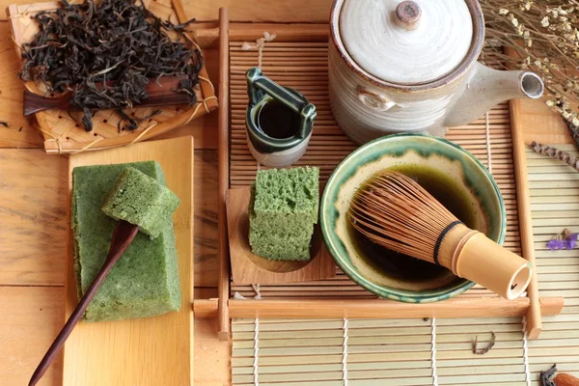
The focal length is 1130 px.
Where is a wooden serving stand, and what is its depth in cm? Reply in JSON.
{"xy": [324, 153], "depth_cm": 77.5}
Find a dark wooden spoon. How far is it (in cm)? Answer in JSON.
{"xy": [152, 90], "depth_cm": 77.7}
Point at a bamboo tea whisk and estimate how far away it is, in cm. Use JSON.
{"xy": [434, 234], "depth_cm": 69.2}
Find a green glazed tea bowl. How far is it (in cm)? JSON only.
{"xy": [435, 179], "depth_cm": 73.3}
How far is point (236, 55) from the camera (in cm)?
79.6
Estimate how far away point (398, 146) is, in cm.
72.5
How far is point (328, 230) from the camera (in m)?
0.704
